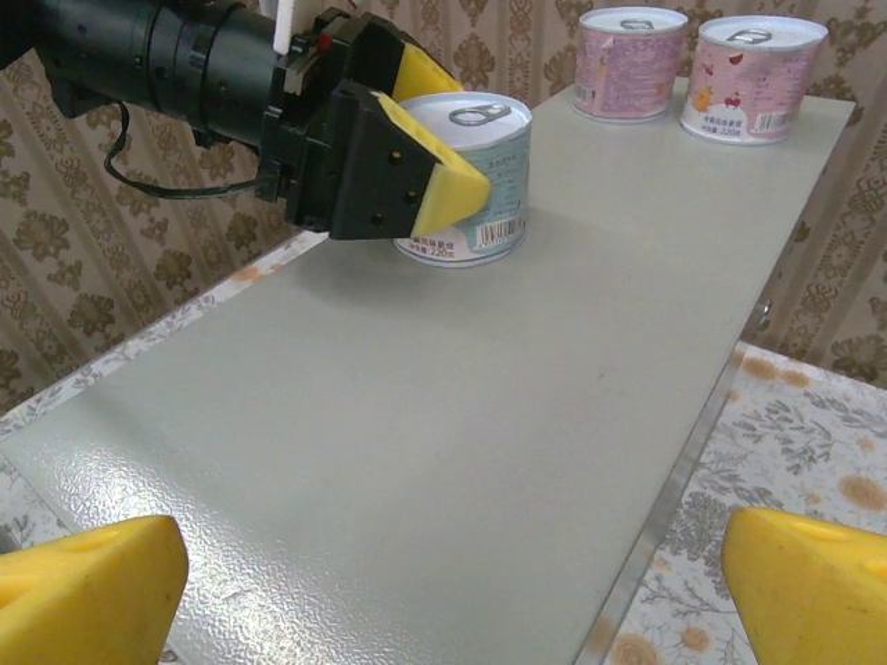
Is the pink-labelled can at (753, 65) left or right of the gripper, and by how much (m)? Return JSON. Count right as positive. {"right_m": 0.190}
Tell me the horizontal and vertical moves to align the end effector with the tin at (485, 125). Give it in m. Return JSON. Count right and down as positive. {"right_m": 0.018, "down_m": -0.052}
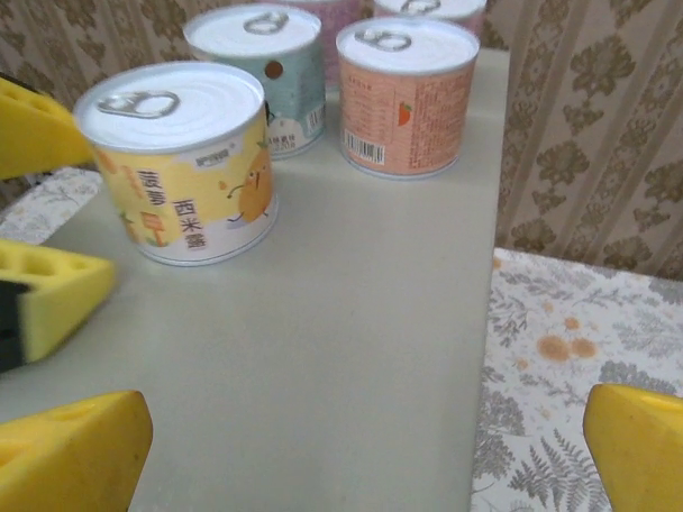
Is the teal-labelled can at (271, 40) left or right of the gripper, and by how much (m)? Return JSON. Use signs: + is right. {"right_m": -0.048}
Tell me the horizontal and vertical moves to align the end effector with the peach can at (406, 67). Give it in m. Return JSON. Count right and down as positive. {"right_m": 0.021, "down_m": -0.059}
